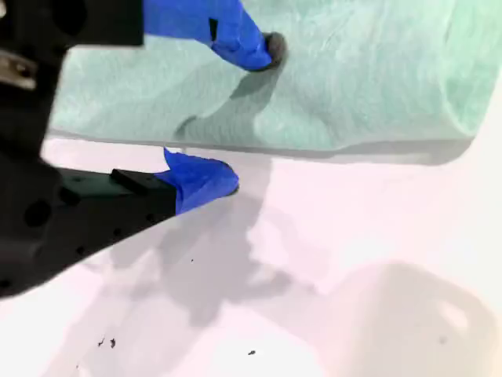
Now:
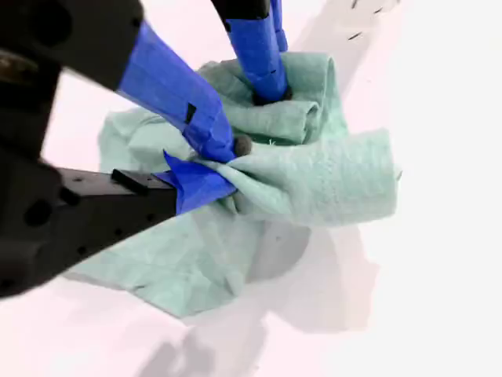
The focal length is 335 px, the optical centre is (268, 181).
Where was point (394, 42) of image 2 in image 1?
out of view
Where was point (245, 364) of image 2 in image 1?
[159, 256]
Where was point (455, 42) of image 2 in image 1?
out of view
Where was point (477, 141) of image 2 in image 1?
out of view
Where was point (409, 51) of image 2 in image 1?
out of view
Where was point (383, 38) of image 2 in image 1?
out of view
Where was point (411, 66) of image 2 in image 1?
out of view
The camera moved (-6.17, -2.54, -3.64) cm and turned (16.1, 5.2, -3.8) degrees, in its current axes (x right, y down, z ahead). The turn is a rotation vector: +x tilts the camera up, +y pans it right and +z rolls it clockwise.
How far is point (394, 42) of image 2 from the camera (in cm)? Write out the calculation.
Same point in image 1: out of view, so can't triangulate
Depth by eye: about 23.3 cm
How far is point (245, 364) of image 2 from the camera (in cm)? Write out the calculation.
Same point in image 1: (159, 256)
Lens distortion: too large to triangulate
Depth by eye: about 18.4 cm
